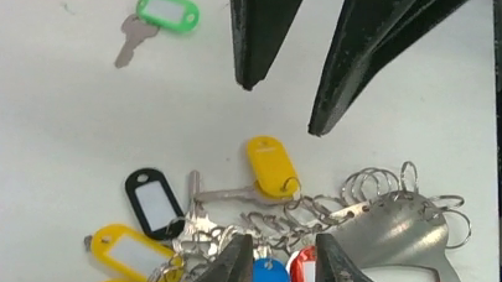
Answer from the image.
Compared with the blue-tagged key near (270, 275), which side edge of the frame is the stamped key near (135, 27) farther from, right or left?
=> Right.
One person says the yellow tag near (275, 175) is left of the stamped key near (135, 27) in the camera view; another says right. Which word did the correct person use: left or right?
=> Right.
